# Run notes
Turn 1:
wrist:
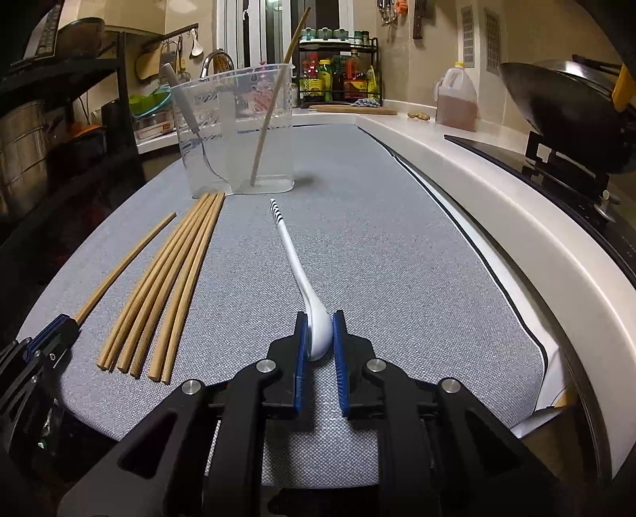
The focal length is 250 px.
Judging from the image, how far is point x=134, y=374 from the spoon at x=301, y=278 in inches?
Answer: The distance is about 4.8 inches.
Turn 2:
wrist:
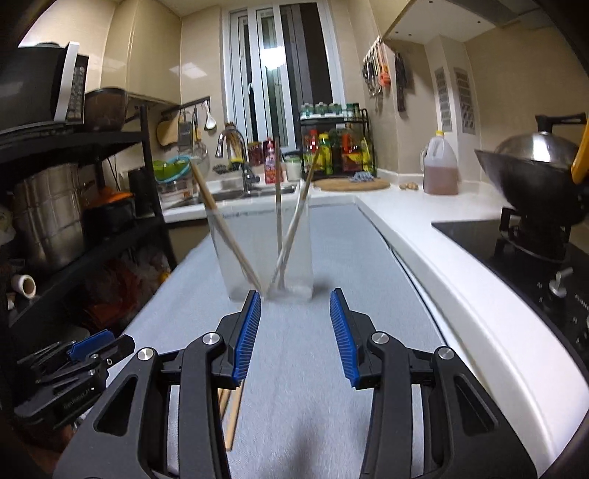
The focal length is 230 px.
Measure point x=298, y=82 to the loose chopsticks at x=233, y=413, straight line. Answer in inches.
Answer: approx 62.1 inches
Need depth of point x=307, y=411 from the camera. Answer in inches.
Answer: It's 6.6 inches away.
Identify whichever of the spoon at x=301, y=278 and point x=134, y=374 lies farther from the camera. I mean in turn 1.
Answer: It's the spoon at x=301, y=278.
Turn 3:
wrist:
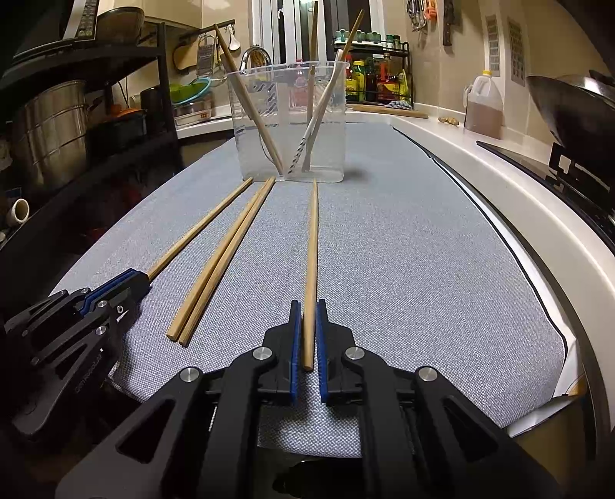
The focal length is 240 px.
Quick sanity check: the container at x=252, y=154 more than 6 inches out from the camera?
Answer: yes
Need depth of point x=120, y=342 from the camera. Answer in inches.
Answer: Depth: 4.2 inches.
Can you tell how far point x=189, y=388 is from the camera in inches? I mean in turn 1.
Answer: Around 2.4 inches.
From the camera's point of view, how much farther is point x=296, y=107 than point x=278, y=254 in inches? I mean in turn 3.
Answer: Looks like 2.6 inches.
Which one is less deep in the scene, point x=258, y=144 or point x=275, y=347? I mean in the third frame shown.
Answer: It looks like point x=275, y=347 is nearer.
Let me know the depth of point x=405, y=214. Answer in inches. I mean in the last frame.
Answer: 8.4 inches.
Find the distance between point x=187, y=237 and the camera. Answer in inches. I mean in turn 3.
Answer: 7.8 inches.
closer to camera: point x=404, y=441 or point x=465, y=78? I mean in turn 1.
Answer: I'd say point x=404, y=441.
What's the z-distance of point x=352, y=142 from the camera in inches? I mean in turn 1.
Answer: Around 18.9 inches.
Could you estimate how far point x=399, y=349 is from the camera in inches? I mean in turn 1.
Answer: Somewhere near 4.6 inches.
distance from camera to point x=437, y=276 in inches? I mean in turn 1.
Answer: Point x=437, y=276 sits about 6.3 inches away.
